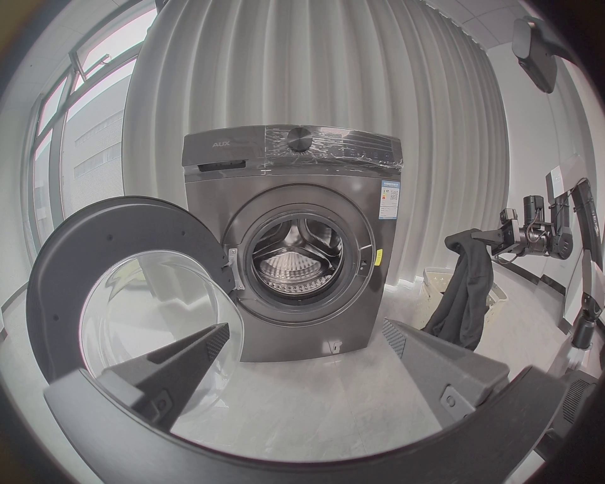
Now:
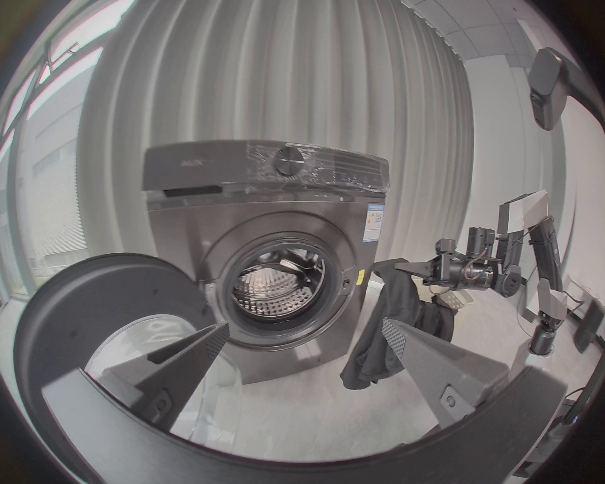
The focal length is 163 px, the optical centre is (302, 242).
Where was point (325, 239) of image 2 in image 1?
[340, 214]
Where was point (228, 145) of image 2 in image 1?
[250, 129]
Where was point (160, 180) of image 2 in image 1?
[196, 157]
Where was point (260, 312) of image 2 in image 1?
[280, 289]
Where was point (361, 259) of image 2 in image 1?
[378, 237]
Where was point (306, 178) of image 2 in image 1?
[316, 153]
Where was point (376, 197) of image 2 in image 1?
[389, 174]
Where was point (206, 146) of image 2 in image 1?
[232, 132]
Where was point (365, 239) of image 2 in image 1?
[381, 216]
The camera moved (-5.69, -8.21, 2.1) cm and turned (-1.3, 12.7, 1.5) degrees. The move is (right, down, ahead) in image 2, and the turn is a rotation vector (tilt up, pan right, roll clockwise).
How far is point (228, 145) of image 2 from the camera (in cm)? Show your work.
Match in image 1: (250, 129)
Lens distortion: too large to triangulate
Depth by eye ≈ 26.2 cm
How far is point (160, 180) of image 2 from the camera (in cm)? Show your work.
Match in image 1: (196, 157)
Lens distortion: too large to triangulate
Depth by eye ≈ 22.8 cm
